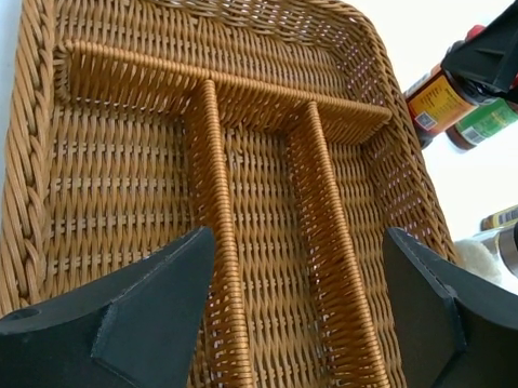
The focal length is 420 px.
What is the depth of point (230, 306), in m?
0.224
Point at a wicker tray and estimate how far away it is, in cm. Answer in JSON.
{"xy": [196, 88], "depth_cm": 28.9}
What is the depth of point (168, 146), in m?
0.301
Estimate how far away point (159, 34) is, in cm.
34.2
